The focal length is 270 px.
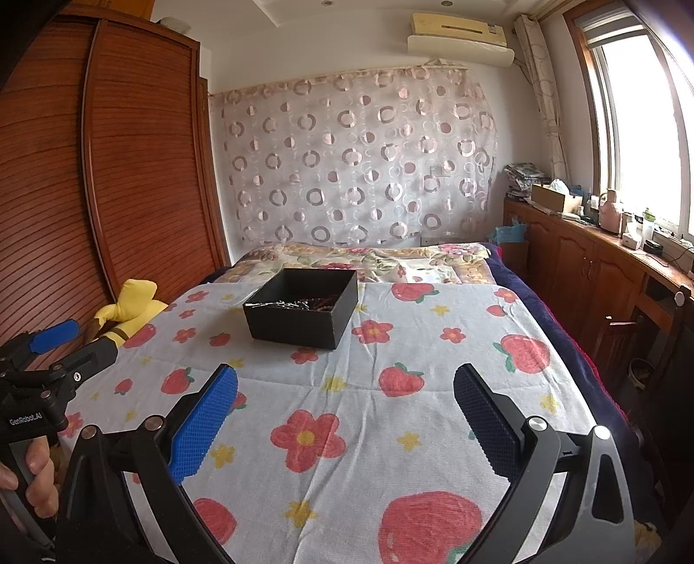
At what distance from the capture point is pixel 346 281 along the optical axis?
0.416 meters

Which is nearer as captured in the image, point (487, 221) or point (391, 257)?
point (391, 257)

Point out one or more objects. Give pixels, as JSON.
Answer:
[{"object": "jewelry", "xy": [304, 303]}]

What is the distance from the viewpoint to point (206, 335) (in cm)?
38.0

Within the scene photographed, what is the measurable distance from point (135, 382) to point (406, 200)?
211.0 cm

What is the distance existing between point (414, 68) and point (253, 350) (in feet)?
7.474

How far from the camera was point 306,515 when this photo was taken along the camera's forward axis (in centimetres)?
14.7

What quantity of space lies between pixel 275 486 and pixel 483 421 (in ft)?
0.596

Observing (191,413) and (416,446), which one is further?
(416,446)

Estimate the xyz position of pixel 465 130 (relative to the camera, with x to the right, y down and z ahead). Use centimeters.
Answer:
(94.5, -128.2, 167.2)

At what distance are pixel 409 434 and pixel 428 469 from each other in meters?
0.041

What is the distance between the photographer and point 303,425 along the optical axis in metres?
0.230

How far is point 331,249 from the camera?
5.078 feet

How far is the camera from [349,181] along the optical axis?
2.009 m

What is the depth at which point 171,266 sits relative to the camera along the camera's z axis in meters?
1.015

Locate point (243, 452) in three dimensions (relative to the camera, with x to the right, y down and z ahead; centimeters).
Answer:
(-9.4, 14.6, 20.0)

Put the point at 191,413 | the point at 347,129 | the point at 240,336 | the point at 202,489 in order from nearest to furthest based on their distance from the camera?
the point at 191,413 → the point at 202,489 → the point at 240,336 → the point at 347,129

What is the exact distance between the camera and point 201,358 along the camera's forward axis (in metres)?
0.328
